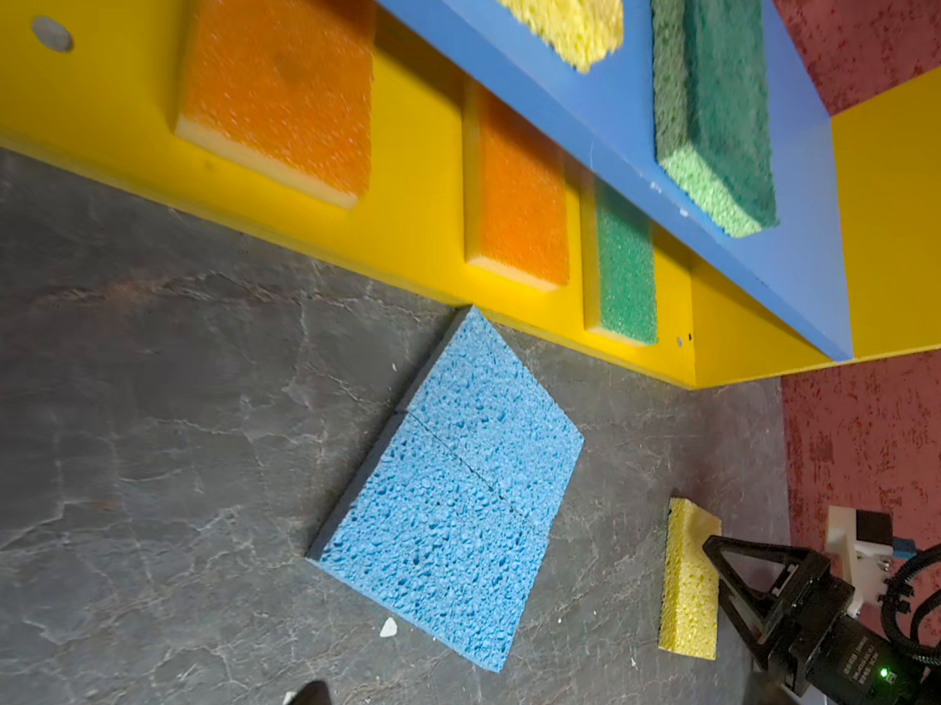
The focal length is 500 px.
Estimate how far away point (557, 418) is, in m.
0.328
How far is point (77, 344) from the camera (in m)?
0.169
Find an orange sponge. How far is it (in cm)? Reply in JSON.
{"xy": [276, 66], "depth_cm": 19.6}
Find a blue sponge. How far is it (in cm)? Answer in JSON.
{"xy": [423, 539], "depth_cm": 24.3}
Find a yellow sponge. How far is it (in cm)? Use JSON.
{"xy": [692, 579], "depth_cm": 43.6}
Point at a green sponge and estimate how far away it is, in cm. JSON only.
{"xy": [619, 261], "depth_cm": 36.7}
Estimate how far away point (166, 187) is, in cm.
18.4
